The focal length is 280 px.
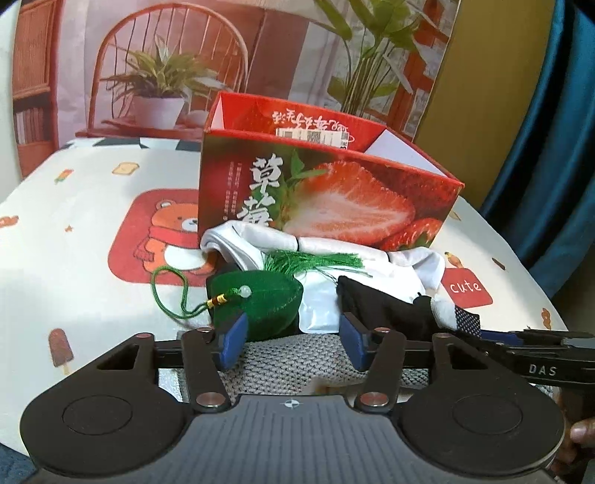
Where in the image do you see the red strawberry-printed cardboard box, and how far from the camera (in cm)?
[327, 201], 28.0 cm

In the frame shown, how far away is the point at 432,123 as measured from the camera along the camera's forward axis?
2.267 feet

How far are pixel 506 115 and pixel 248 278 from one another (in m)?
0.85

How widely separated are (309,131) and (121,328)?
0.41m

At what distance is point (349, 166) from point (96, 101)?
70.1 cm

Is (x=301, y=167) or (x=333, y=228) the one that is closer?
(x=301, y=167)

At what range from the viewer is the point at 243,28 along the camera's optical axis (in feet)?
1.60

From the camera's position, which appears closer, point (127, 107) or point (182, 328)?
point (182, 328)

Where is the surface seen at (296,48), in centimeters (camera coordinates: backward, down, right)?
(-54.3, -48.9, 1.0)

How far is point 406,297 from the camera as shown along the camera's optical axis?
274mm

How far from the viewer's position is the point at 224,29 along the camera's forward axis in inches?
19.01

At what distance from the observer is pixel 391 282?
286 millimetres

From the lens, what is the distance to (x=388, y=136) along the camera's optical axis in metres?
0.45

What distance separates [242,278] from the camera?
0.616ft

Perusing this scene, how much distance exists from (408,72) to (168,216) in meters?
0.71

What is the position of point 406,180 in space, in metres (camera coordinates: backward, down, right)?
(-0.278, -0.076, 0.124)

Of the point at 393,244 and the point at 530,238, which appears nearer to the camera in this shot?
the point at 393,244

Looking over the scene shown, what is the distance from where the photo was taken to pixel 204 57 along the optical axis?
1.713 feet
